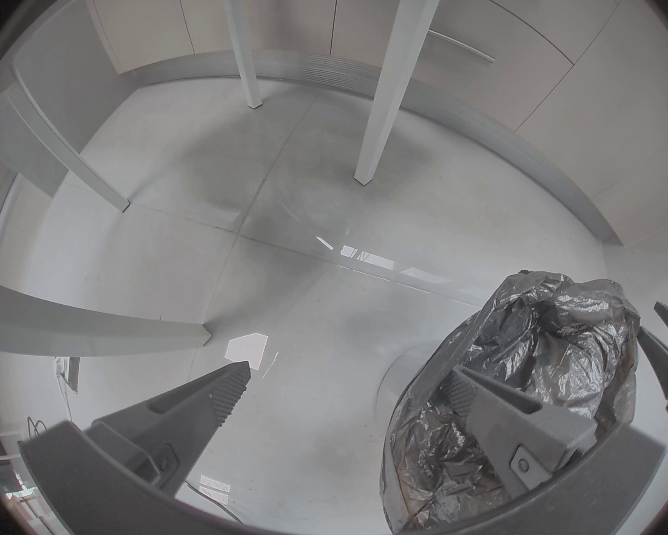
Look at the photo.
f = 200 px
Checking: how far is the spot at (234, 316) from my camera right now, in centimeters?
26.9 cm
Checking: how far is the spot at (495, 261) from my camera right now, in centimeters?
33.7 cm
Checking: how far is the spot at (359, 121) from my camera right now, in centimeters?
39.8 cm
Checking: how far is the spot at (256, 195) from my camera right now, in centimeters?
32.2 cm
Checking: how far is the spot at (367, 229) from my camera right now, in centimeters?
32.2 cm
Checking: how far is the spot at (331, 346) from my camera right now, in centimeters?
27.1 cm
